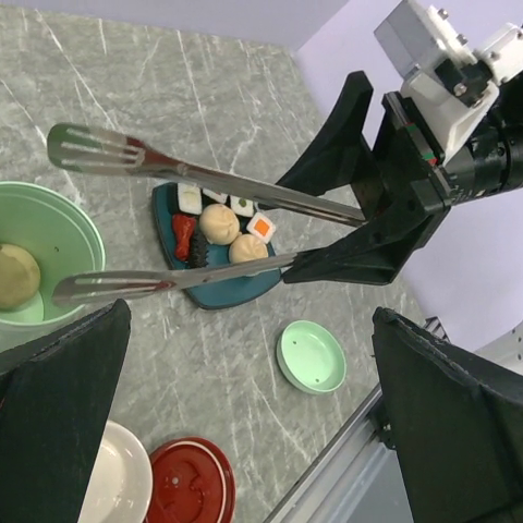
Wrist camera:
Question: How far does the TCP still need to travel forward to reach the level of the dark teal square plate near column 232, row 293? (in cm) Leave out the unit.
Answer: 25.4

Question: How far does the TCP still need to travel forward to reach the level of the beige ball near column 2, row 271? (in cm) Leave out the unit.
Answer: 14.0

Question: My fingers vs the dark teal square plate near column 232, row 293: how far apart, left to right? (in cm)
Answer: left by 4.3

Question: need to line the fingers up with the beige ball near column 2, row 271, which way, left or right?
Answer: left

